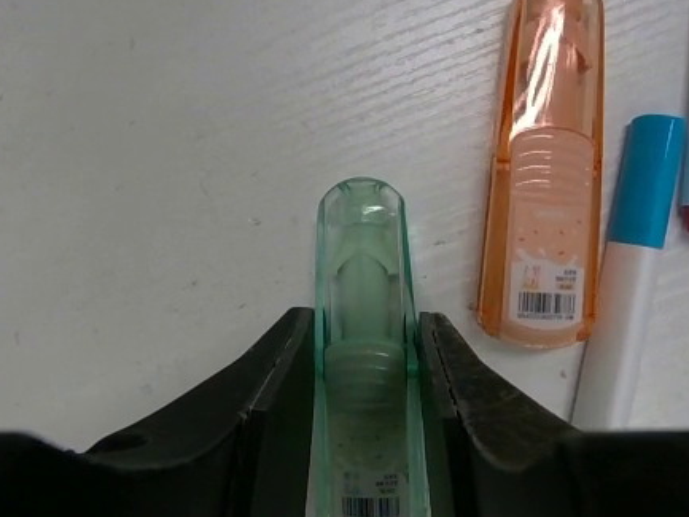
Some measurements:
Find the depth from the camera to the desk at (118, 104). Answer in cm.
15.5

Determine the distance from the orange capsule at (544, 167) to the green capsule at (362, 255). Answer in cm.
4.6

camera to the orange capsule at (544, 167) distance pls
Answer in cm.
13.5

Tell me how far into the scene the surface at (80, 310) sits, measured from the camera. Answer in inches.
6.3

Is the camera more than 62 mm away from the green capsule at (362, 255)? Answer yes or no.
yes

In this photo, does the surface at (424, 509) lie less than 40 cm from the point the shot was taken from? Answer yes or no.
yes

